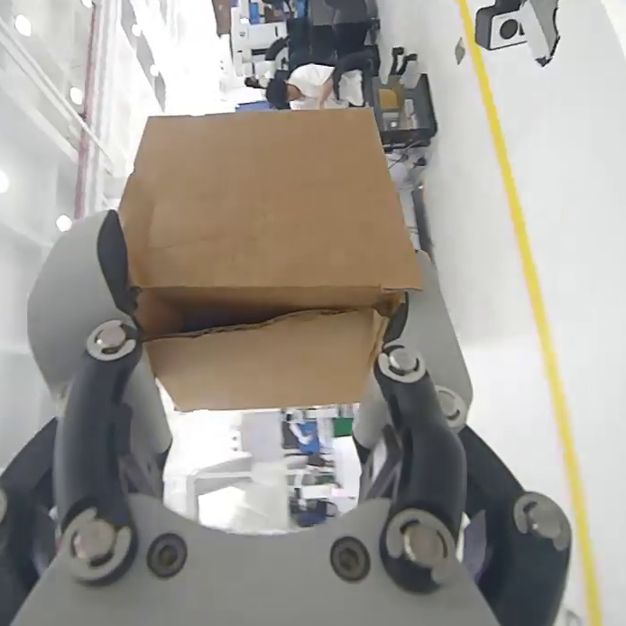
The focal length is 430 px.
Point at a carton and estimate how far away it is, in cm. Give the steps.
Position in the image: (260, 209)
Endpoints: (128, 268), (415, 250)
Apparent span = √((415 - 128)² + (268 - 250)²) = 288 px
Real span ≈ 7.3 cm
Depth = focal length · real span / apparent span = 430 · 7.3 / 288 = 10.9 cm
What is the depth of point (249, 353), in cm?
11.7
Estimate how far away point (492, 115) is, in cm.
223.6
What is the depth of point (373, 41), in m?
4.378
